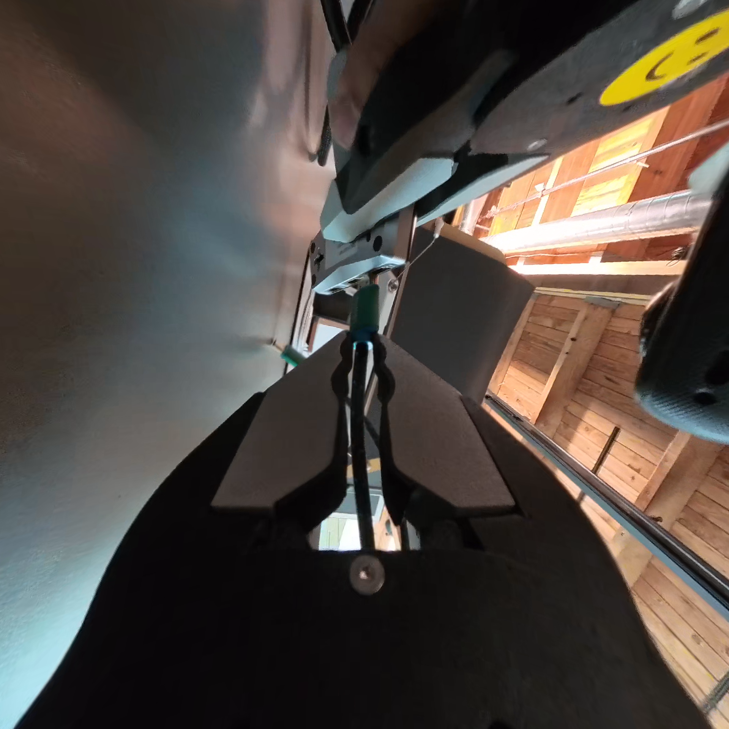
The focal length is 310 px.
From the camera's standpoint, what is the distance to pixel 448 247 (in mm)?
338

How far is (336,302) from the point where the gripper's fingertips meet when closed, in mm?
501

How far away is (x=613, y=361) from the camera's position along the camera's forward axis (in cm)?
287.7

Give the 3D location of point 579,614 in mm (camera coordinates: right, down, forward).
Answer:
(32, 37, 46)

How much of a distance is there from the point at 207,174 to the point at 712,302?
0.376ft

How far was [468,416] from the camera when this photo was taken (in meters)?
0.087

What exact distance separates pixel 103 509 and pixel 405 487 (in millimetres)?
66

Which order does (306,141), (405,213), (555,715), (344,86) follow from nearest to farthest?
(555,715) < (344,86) < (405,213) < (306,141)

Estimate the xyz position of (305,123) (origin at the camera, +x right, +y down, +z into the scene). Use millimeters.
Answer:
(-35, -142, 179)

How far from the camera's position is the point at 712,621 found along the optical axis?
6.138 feet

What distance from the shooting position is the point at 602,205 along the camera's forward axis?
340.4cm

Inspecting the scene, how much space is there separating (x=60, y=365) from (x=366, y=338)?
0.111 m

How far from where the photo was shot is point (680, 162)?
8.518 ft

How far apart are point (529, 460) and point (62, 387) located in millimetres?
93

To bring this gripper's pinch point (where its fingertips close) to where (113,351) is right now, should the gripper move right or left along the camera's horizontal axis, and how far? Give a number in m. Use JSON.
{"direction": "left", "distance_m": 0.047}

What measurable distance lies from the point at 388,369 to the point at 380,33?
0.087m

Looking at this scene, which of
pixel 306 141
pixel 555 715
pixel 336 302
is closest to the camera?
pixel 555 715

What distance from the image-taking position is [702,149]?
252.3 centimetres

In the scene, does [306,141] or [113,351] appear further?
[306,141]

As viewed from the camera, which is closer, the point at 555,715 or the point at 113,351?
the point at 555,715

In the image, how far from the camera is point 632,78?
6.8 cm

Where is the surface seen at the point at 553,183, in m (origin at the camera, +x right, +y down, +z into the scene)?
(2.343, -2.239, 3.786)

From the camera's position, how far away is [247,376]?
17.9 cm

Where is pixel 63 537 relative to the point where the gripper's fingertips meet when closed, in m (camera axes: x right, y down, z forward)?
(-0.054, 0.045, -0.097)

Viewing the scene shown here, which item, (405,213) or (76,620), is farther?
(405,213)

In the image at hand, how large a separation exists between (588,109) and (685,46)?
1.8 cm

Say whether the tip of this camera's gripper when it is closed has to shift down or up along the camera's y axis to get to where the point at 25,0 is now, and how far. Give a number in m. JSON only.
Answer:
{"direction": "up", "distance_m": 0.024}
